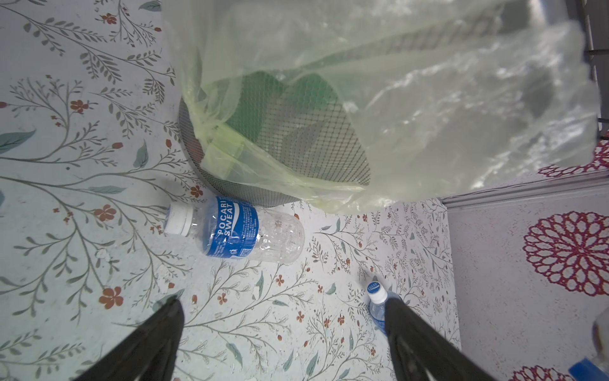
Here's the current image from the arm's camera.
Tell me how far into the scene the Pocari bottle at <237, 231> sits, measured from the camera. I need it in millimeters. Tell me briefly. From where the picture was taken, the Pocari bottle at <237, 231> is about 219mm away.
In the direction the gripper is pointing, how far off is the white-capped bottle at <376, 292> in millimeters? Tell me briefly. Along the tool axis, the white-capped bottle at <376, 292> sits beyond the tool tip by 190mm.
gripper to the Pocari bottle at <237, 231>: go left or go right? Tell me briefly. Compared with the jaws, the Pocari bottle at <237, 231> is off to the left.
